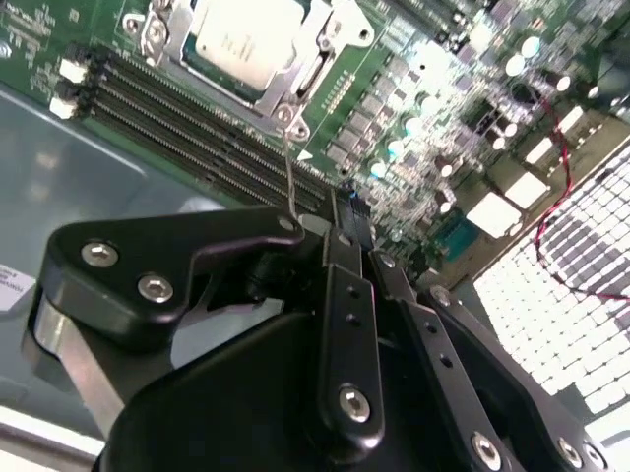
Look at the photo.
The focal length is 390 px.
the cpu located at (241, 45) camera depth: 178 mm
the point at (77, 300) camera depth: 68 mm
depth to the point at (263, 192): 225 mm
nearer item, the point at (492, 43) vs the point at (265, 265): The point at (265, 265)
